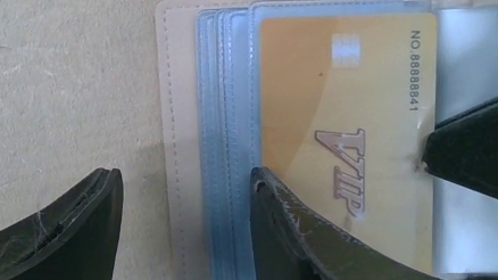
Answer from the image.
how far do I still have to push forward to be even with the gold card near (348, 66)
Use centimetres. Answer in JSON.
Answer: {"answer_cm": 2.6}
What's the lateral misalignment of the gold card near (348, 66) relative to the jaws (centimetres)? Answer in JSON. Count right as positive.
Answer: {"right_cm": 5.0}
